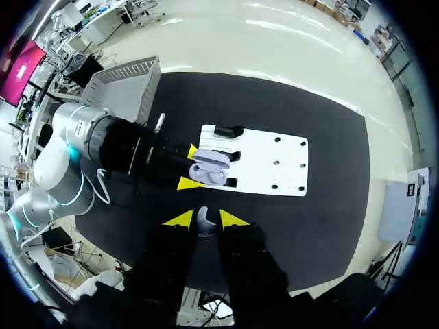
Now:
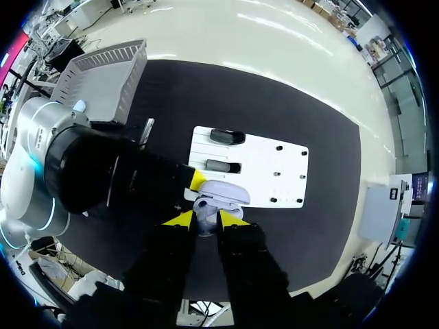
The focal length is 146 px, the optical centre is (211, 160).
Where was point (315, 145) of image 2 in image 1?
[316, 137]
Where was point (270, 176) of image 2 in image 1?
[270, 165]
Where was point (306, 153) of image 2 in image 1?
[306, 143]
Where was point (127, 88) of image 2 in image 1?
[146, 96]
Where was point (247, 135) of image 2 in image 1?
[246, 129]
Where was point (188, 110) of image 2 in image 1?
[197, 112]
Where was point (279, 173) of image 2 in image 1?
[278, 162]
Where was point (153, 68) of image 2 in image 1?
[167, 80]
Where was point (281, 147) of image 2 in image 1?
[279, 139]
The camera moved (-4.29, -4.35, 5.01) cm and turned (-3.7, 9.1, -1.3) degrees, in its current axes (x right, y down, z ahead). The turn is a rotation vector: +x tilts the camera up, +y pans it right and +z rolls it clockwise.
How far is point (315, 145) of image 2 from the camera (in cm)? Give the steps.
Same point in image 1: (316, 137)
Lens distortion: too large to triangulate
Estimated depth ~ 32.8 cm
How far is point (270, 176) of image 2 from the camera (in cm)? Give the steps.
Same point in image 1: (270, 165)
Lens distortion: small
Without the rotation = (270, 165) rotated by (3.7, -9.1, 1.3) degrees = (244, 157)
Disparity in x = 244 - 270 = -26 px
Pixels from centre = 244 - 211 = 33 px
Depth = (focal length * move right - pixels from centre * move ahead) / disparity = (146 * (-4.29) - 33 * 5.01) / (-26) = (-626.34 - 165.33) / (-26) = -791.67 / (-26) = 30.4 cm
